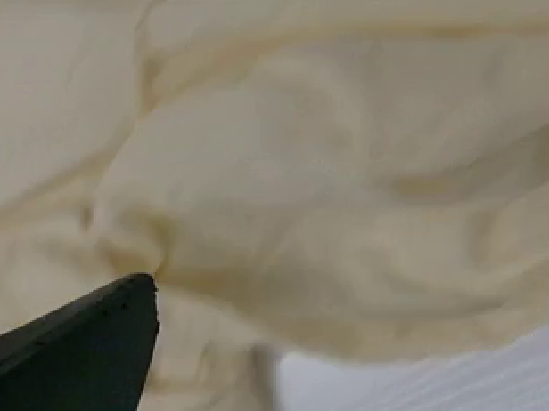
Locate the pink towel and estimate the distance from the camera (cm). no pink towel in this image
Any bunched fabric in view? True or false? true
